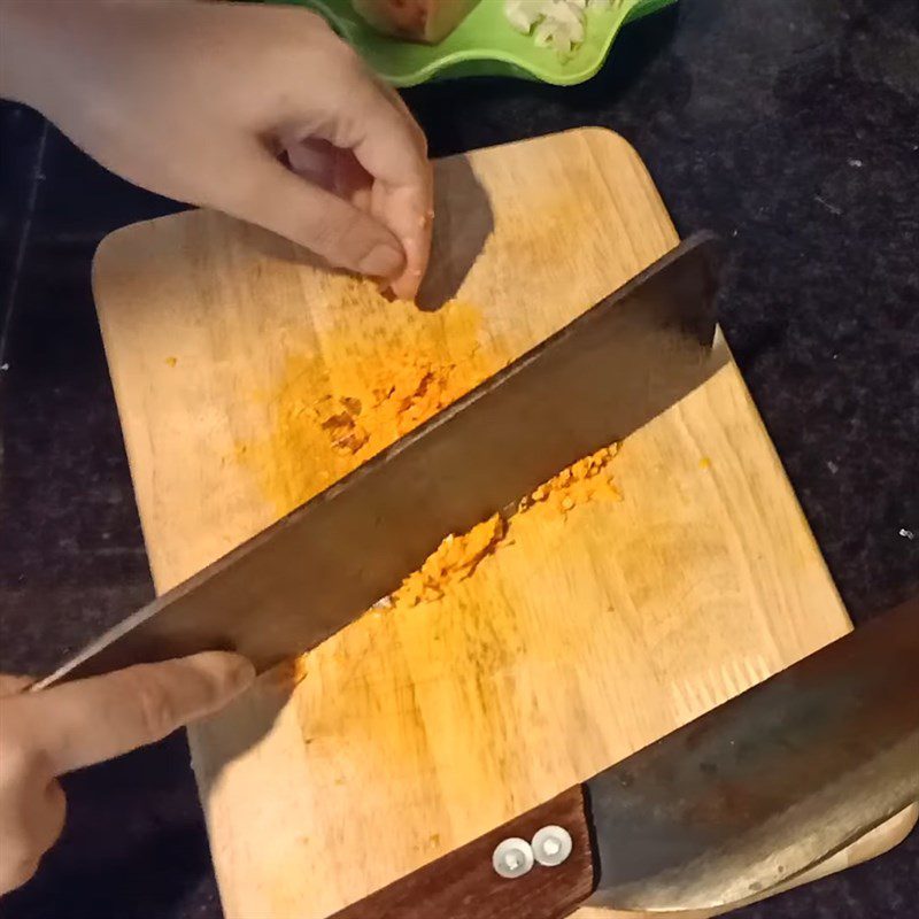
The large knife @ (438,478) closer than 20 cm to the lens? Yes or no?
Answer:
No
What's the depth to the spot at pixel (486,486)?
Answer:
47.7 cm
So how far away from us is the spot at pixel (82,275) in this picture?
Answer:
57.6 cm
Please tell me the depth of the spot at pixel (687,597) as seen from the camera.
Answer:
47.6 cm
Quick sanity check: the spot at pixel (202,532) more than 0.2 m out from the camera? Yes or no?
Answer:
Yes
